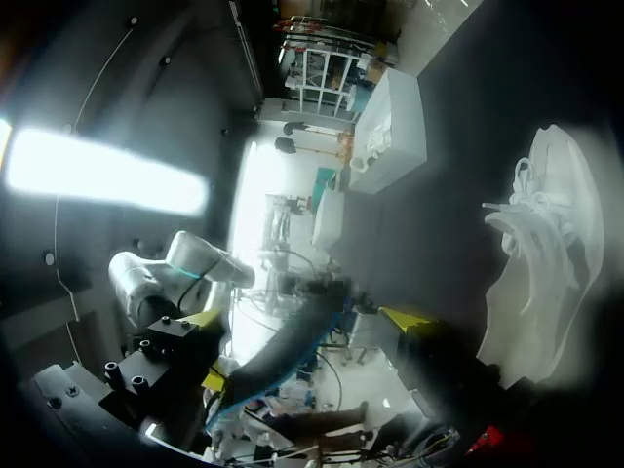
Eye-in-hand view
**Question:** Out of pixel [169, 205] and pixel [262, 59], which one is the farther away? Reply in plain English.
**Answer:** Pixel [262, 59] is the farther one.

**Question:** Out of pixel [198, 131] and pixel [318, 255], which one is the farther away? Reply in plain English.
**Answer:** Pixel [318, 255] is the farther one.

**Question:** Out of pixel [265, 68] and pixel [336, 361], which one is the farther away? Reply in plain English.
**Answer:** Pixel [265, 68] is the farther one.

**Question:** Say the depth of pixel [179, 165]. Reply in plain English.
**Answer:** The camera is 3.04 metres from pixel [179, 165].

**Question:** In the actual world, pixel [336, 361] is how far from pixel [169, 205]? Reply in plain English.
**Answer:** Looks like 3.52 metres.

